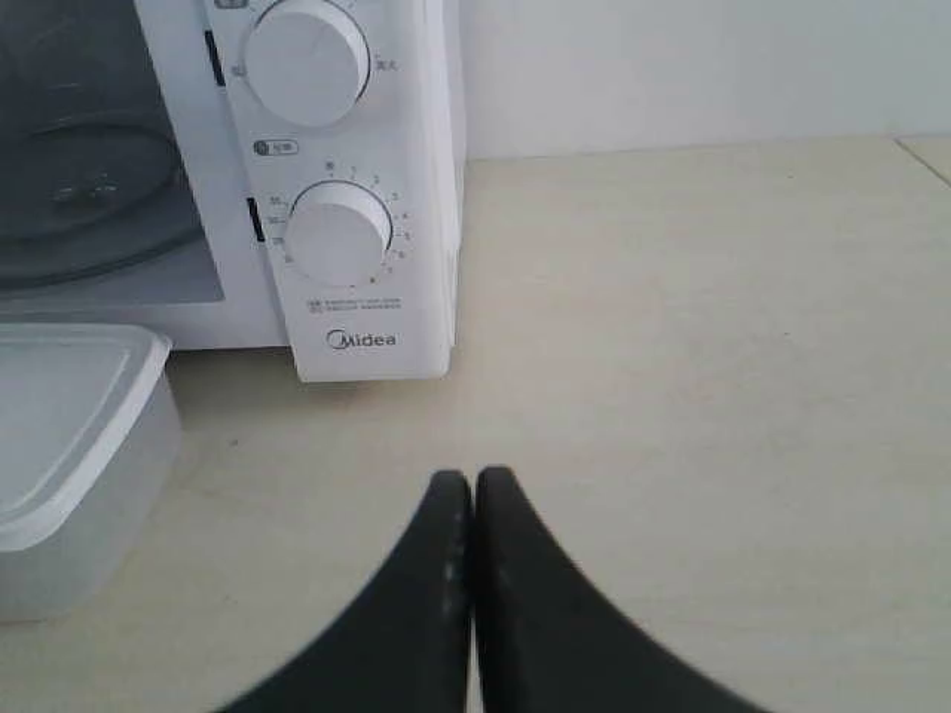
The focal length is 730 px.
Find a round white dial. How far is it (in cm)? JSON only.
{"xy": [305, 48], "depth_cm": 27.6}
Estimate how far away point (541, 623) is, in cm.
7.4
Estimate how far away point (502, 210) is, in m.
0.60
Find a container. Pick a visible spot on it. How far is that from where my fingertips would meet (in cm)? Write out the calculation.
Where the fingertips would meet: pixel (469, 519), depth: about 12.0 cm
Container: pixel (91, 430), depth: about 31.5 cm
Forward = object depth - fingertip depth = 31.5 - 12.0 = 19.5 cm
Right of the fingertips: about -16.2 cm
Down from the fingertips: about 1.3 cm
Distance = sqrt(forward^2 + right^2 + down^2) = sqrt(19.5^2 + (-16.2)^2 + 1.3^2) = 25.4 cm
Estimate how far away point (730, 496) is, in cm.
33.8
